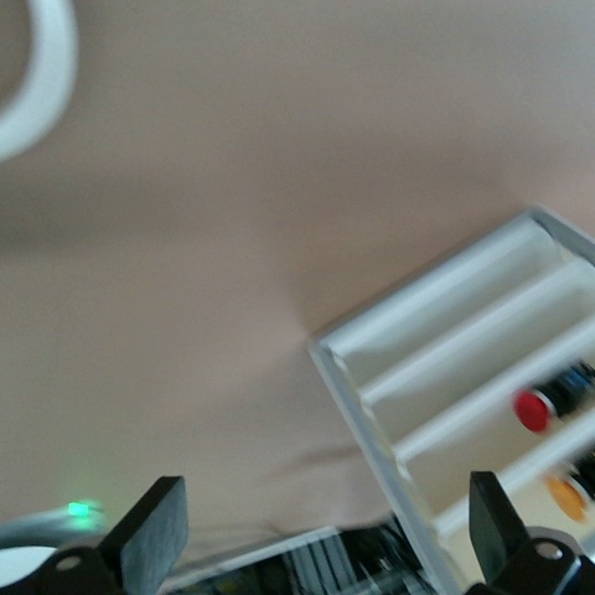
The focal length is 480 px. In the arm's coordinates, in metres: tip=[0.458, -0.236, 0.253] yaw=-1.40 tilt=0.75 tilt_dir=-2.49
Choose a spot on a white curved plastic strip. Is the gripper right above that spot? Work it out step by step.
White curved plastic strip: at (25, 120)
Spot straight below the gripper: (197, 167)
Error right in the image: about -0.087 m
Error up in the image: about 0.053 m
Image right, in the arm's axes = (cos(yaw), sin(yaw)) = (cos(-1.40), sin(-1.40)) = (0.170, -0.985)
Image up, in the arm's axes = (-sin(yaw), cos(yaw)) = (0.985, 0.170)
Move = error right * image right + error up * image up = -0.087 * (0.170, -0.985) + 0.053 * (0.985, 0.170) = (0.037, 0.095) m
Target = tip + move = (0.458, -0.236) + (0.037, 0.095) = (0.495, -0.141) m
Distance to move = sqrt(0.037^2 + 0.095^2) = 0.102 m
Lined up (within 0.02 m)? 0.102 >= 0.02, so no
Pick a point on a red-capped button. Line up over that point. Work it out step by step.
Red-capped button: at (532, 409)
Spot straight below the gripper: (197, 167)
Error right in the image: about 0.207 m
Error up in the image: about -0.190 m
Image right, in the arm's axes = (cos(yaw), sin(yaw)) = (cos(-1.40), sin(-1.40)) = (0.170, -0.985)
Image up, in the arm's axes = (-sin(yaw), cos(yaw)) = (0.985, 0.170)
Move = error right * image right + error up * image up = 0.207 * (0.170, -0.985) + (-0.190) * (0.985, 0.170) = (-0.152, -0.236) m
Target = tip + move = (0.458, -0.236) + (-0.152, -0.236) = (0.306, -0.472) m
Distance to move = sqrt((-0.152)^2 + (-0.236)^2) = 0.281 m
Lined up before the move (within 0.02 m)? 0.281 >= 0.02, so no
